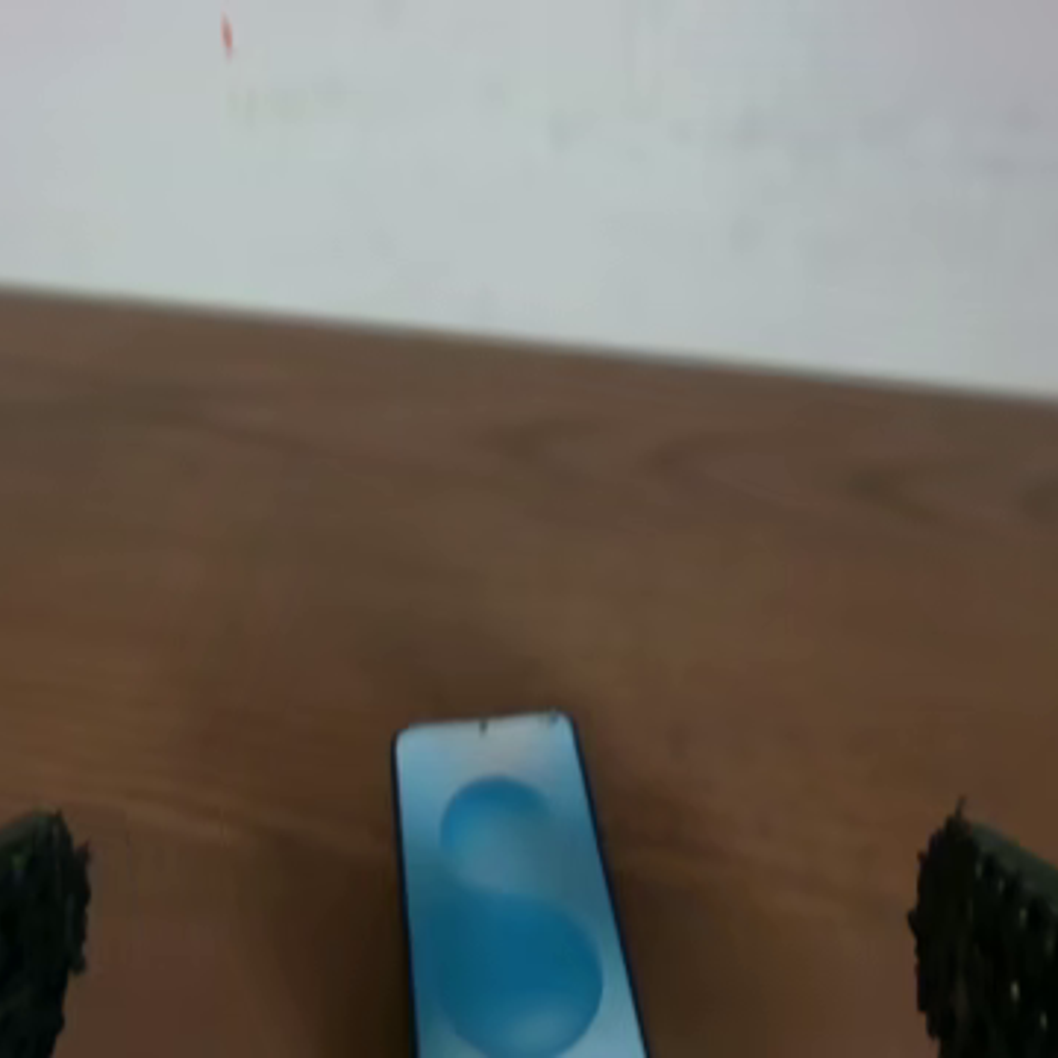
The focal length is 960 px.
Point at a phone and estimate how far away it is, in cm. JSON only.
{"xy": [518, 956], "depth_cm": 32.3}
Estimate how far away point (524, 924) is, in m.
0.331
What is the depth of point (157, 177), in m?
0.553
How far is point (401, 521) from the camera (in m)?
0.482
